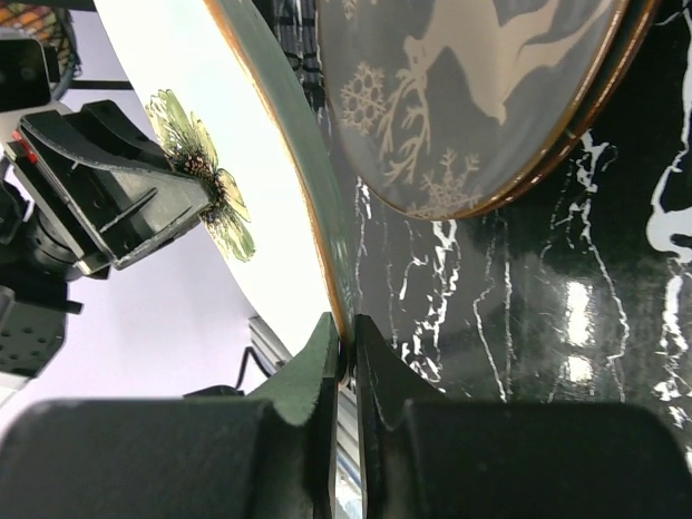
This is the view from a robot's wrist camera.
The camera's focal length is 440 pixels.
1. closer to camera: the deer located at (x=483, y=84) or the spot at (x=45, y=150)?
Between the spot at (x=45, y=150) and the deer located at (x=483, y=84), the nearer to the camera turns out to be the deer located at (x=483, y=84).
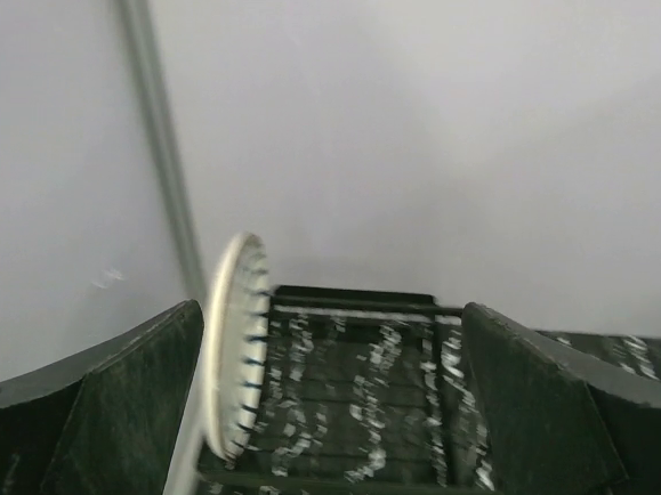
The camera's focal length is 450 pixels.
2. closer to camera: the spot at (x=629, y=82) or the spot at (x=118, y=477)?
Between the spot at (x=118, y=477) and the spot at (x=629, y=82), the nearer to the camera turns out to be the spot at (x=118, y=477).
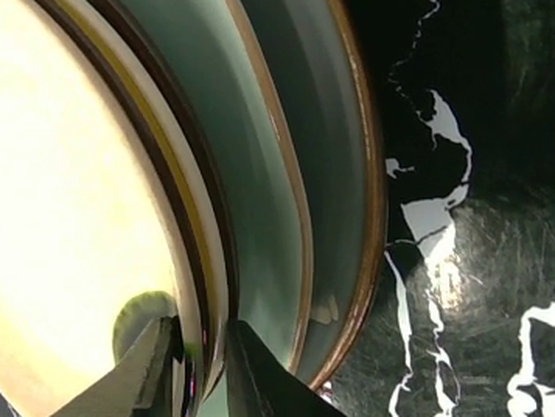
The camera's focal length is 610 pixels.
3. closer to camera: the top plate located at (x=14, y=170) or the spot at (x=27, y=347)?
Between the spot at (x=27, y=347) and the top plate located at (x=14, y=170), the nearer to the camera turns out to be the top plate located at (x=14, y=170).
